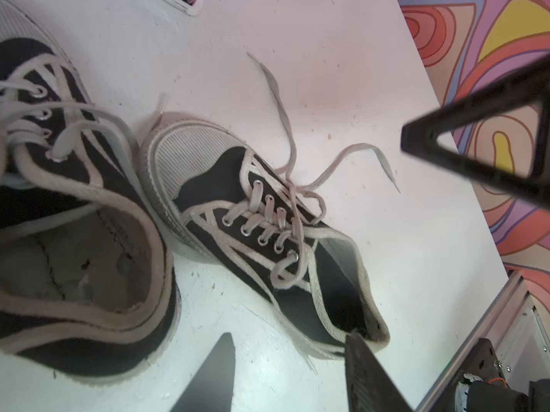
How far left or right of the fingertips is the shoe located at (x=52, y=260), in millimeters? Left 145 mm.
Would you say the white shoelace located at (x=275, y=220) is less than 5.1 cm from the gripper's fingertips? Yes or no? No.
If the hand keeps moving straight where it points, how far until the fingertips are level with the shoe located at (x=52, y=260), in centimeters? ~6.4 cm.
